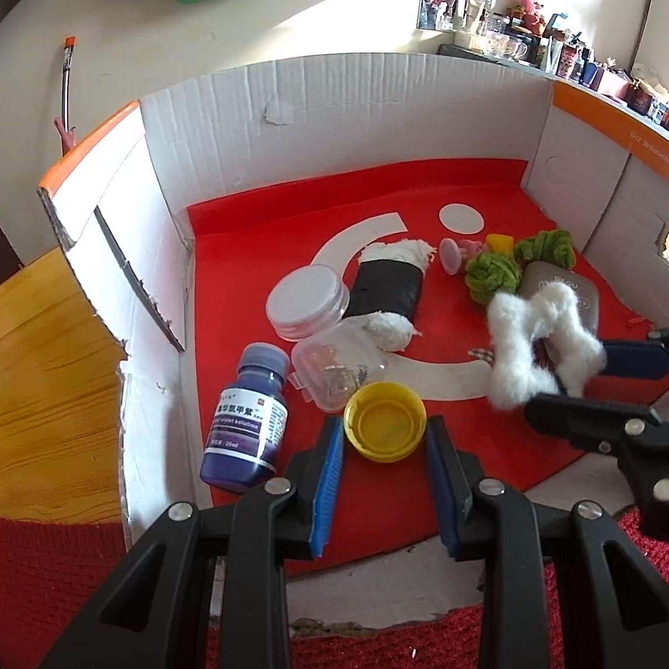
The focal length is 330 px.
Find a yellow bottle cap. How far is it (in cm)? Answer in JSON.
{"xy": [385, 421], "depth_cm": 12.8}
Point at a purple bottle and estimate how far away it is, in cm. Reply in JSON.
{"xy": [248, 415], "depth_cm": 10.5}
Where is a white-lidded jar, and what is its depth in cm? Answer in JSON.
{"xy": [305, 301], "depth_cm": 14.8}
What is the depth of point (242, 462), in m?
0.095
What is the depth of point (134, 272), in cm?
10.7
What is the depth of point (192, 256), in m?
0.182
